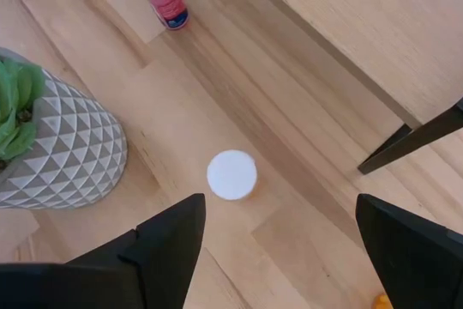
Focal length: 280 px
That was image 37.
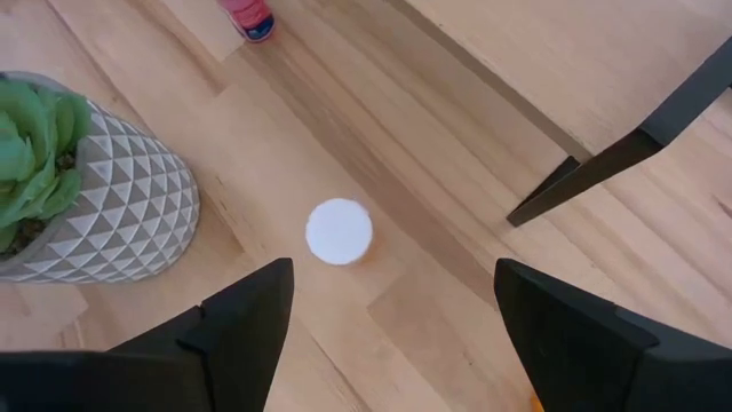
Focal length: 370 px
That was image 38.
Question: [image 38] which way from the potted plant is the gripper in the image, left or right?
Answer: right

